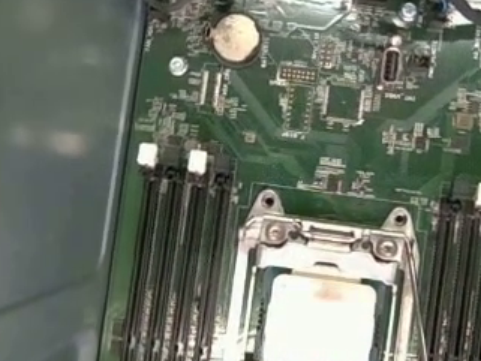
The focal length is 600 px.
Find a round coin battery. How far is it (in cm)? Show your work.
Pixel: (239, 35)
Endpoints: (225, 16), (247, 60)
Span in the image = √((247 − 225)² + (60 − 16)²) = 49 px
True span ≈ 2.1 cm
Depth = focal length × true span / span in the image = 600 × 2.1 / 49 = 25.7 cm
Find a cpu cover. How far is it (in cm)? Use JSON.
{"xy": [324, 237], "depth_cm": 24.4}
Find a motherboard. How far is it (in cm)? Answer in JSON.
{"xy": [378, 129], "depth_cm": 25.1}
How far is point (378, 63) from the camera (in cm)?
25.2
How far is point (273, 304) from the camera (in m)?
0.242
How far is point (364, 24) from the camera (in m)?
0.253
